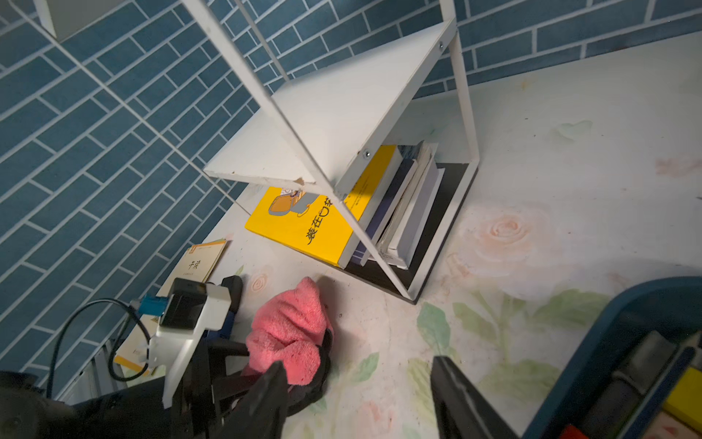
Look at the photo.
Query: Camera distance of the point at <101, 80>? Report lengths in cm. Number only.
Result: 53.9
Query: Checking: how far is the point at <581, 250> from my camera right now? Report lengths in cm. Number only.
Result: 23.2
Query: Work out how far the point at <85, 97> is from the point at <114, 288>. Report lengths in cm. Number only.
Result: 39.9
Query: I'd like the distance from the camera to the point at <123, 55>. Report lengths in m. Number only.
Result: 0.562
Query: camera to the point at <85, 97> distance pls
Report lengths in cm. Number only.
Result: 52.4
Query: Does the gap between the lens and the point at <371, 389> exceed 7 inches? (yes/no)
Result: yes
